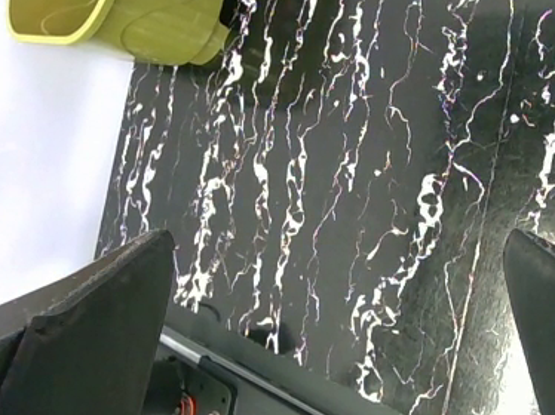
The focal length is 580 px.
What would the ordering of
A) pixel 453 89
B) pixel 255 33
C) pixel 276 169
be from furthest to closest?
1. pixel 255 33
2. pixel 276 169
3. pixel 453 89

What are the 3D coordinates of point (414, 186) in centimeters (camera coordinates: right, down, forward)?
(12.0, -1.9, 49.7)

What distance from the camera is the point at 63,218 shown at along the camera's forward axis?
89.1 cm

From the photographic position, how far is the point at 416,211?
49.4 cm

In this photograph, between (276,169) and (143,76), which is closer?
(276,169)

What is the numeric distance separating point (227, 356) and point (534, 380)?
55.0 cm

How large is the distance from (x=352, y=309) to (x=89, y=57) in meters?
0.564

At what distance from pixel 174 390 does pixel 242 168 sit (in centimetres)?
25.6

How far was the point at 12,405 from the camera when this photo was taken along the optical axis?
8.5cm

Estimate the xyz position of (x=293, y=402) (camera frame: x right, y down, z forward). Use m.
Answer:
(0.016, 0.187, 0.573)

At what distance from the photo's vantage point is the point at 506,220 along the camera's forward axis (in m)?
0.433

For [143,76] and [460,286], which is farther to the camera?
[143,76]

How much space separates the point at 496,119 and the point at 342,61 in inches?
7.23

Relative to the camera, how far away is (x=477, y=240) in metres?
0.450

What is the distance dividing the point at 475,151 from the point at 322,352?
236 millimetres

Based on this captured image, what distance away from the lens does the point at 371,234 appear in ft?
1.726

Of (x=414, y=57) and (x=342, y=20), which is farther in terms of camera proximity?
(x=342, y=20)

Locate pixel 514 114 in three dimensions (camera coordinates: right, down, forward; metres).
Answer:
(0.186, -0.073, 0.436)

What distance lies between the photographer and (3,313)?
0.329 ft

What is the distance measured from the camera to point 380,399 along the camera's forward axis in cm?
50.4

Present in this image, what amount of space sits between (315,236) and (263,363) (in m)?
0.145

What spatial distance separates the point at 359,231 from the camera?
1.760ft

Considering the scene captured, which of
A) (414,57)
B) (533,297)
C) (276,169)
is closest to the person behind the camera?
(533,297)
